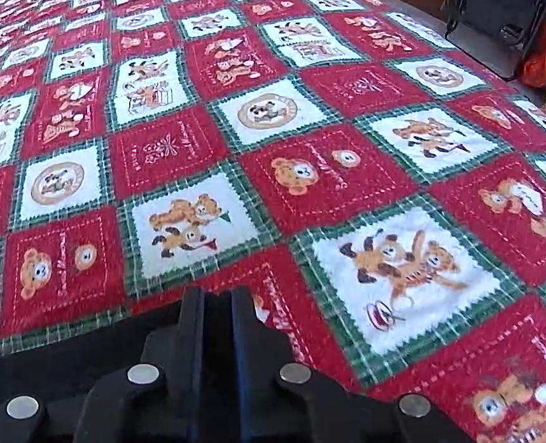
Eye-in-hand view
Pixel column 326, row 161 sits deeper in the scene than pixel column 361, row 356, by 10 centimeters.
The real-world distance between pixel column 52, row 51 and pixel column 307, row 115 is approximately 42 centimeters.
Out of pixel column 307, row 115 and pixel column 13, row 321, the one further from the camera is pixel column 307, row 115.
From pixel column 326, row 161 to pixel column 307, row 85 it is 12 centimeters.
The front-to-back separation from pixel column 307, row 85 back to pixel column 52, row 51 is 12 centimeters.
Pixel column 63, row 316 lies at roughly 21 centimeters from the camera.
